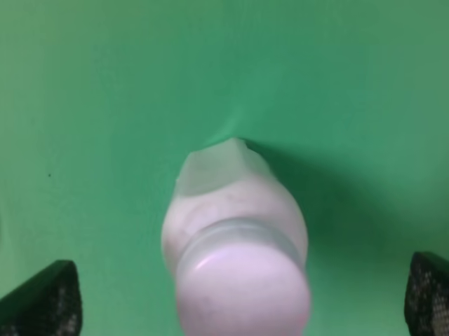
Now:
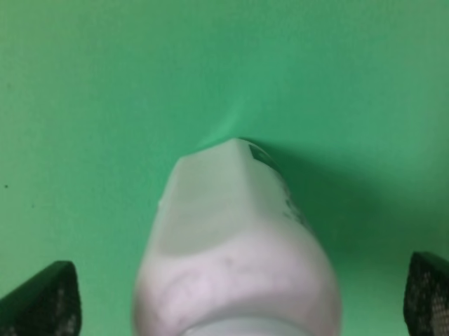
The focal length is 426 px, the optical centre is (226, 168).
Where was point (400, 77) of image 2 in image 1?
[365, 91]
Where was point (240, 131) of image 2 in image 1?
[238, 133]
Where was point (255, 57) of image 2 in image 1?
[250, 74]
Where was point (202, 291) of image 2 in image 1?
[213, 212]
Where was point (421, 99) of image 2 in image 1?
[382, 108]
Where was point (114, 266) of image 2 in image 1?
[132, 246]
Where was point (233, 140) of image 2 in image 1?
[232, 138]
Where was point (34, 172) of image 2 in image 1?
[71, 166]
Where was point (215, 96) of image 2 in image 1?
[218, 105]
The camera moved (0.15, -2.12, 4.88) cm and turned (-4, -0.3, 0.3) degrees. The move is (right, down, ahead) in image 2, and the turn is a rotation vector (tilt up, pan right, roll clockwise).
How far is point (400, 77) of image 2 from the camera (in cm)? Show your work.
Same point in image 1: (365, 91)
Lens distortion: small
With the camera's turn undone = (365, 91) rotated by (4, 0.3, -0.3) degrees = (369, 59)
Disparity in x = 369 - 400 = -31 px
Pixels from centre = 369 - 226 = 143 px
Depth = (focal length * move right - pixels from centre * move ahead) / disparity = (426 * 0.15 - 143 * 4.88) / (-31) = (63.9 - 697.84) / (-31) = -633.94 / (-31) = 20.4 cm
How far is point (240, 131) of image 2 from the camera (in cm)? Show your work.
Same point in image 1: (238, 133)
Lens distortion: small
With the camera's turn undone = (238, 133) rotated by (4, 0.3, -0.3) degrees = (240, 103)
Disparity in y = 103 - 131 = -28 px
Pixels from centre = 103 - 168 = -65 px
Depth = (focal length * move down - pixels from centre * move ahead) / disparity = (426 * (-2.12) - (-65) * 4.88) / (-28) = (-903.12 - (-317.2)) / (-28) = -585.92 / (-28) = 20.9 cm
